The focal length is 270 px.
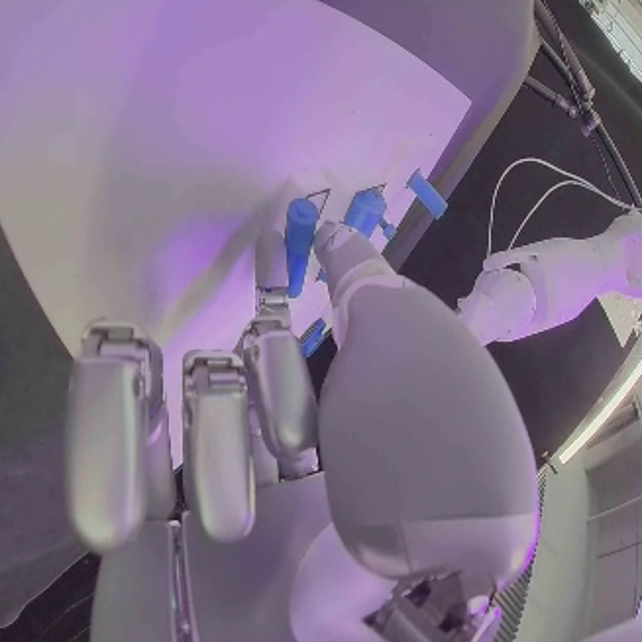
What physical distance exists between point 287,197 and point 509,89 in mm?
566

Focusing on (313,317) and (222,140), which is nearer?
(222,140)

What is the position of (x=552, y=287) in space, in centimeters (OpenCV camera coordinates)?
(34.7, -4.0, 30.4)

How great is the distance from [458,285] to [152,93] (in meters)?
0.841

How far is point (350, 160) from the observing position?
0.488 ft

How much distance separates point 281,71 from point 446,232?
75.9cm

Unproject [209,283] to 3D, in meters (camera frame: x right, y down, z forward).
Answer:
(-0.057, -0.015, 0.127)

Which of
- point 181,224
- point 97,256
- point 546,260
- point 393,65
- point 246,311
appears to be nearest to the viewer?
point 97,256

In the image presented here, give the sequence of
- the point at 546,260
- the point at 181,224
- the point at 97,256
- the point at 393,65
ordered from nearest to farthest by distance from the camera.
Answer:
the point at 97,256
the point at 181,224
the point at 393,65
the point at 546,260

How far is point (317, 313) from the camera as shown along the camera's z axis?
0.346m

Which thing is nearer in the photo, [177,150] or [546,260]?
[177,150]

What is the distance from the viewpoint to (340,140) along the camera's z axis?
0.129m

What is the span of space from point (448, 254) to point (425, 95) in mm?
650

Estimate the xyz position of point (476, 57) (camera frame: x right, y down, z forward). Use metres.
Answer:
(0.147, -0.200, 0.177)

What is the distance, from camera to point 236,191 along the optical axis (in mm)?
101

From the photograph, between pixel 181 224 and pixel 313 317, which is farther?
pixel 313 317

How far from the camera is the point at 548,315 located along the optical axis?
312 mm

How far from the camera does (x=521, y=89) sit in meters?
0.459

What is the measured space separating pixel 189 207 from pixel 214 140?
0.073 feet

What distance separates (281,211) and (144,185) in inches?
3.01

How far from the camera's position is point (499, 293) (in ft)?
1.082

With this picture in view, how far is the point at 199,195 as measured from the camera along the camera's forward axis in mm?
87

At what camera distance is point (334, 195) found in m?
0.164
